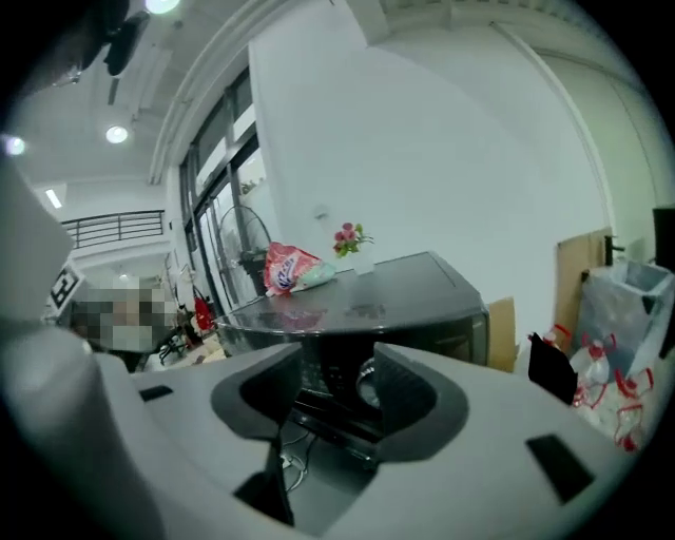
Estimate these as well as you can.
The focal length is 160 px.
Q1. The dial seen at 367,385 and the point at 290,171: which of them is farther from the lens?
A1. The point at 290,171

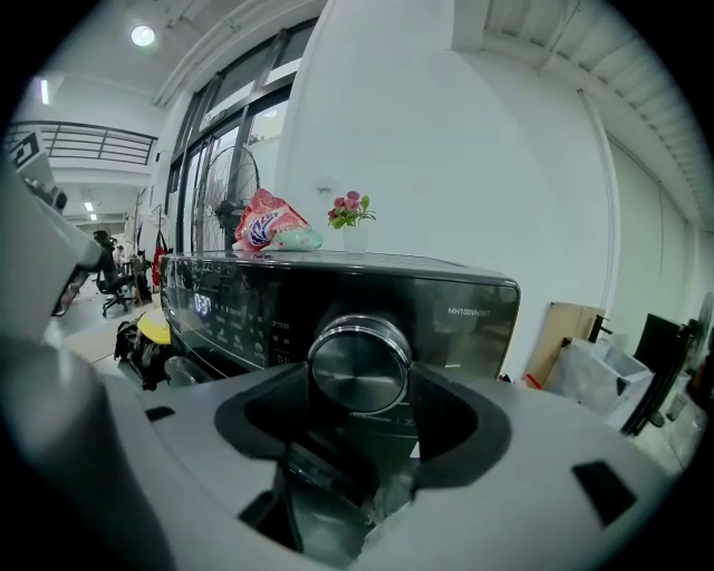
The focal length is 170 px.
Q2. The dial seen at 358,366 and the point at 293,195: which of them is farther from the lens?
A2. The point at 293,195

